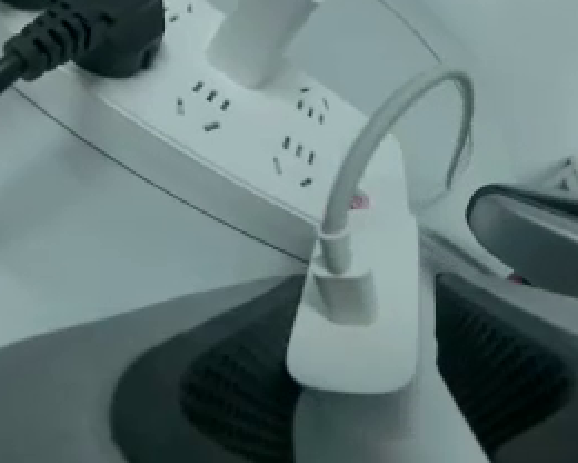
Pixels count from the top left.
line length the surface at (98, 294) to the surface at (141, 141): 5.2 centimetres
the surface at (432, 225) observed depth: 22.8 centimetres
camera-to-surface at (85, 143) distance: 12.2 centimetres
less depth (the surface at (367, 58) vs the surface at (141, 141)): The surface at (141, 141)
